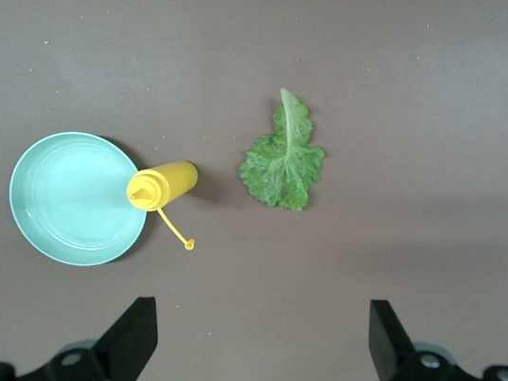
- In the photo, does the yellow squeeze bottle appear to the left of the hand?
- yes
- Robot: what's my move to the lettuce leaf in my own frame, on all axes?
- That's 0.1 cm to the right, 2.7 cm up and 36.8 cm forward.
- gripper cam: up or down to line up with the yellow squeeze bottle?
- Shift up, then it points at the yellow squeeze bottle.
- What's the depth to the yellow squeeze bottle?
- It's roughly 39.5 cm from the lens.
